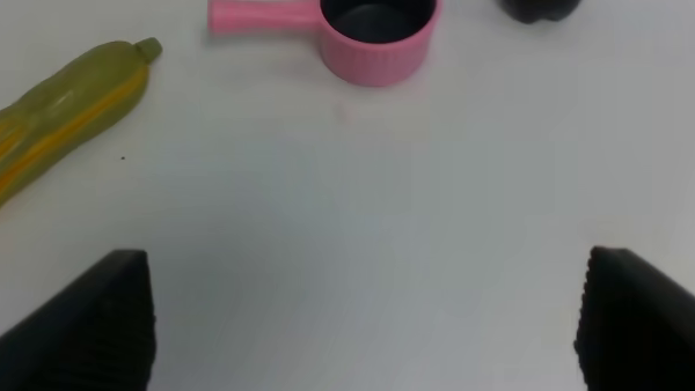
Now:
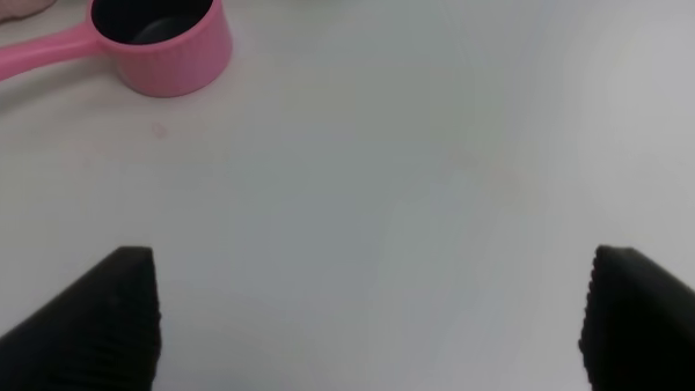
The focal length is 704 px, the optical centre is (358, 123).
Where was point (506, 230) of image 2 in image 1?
hidden
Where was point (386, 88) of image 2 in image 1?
[557, 153]
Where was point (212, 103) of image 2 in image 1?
[393, 106]
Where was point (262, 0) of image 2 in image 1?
[469, 18]
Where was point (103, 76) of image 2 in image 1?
[307, 43]
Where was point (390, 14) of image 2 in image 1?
[587, 78]
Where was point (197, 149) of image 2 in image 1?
[367, 146]
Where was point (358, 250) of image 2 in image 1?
[481, 302]
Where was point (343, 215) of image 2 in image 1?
[477, 263]
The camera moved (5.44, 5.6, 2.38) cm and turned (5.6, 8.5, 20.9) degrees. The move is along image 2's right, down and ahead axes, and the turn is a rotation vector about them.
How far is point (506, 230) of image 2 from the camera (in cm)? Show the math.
Same point in image 1: hidden, so can't triangulate
Depth ~ 41.6 cm
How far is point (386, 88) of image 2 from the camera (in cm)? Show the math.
Same point in image 1: (557, 153)
Lens distortion: small
Corrected for the turn = (557, 153) rotated by (-5.6, -8.5, -20.9) degrees = (461, 166)
Parallax in y = 166 - 88 = 78 px
Pixels from centre = 166 - 123 = 43 px
Depth = (focal length * move down - pixels from centre * move ahead) / parallax = (704 * 5.6 - 43 * 2.38) / 78 = (3942.4 - 102.34) / 78 = 3840.06 / 78 = 49.2 cm
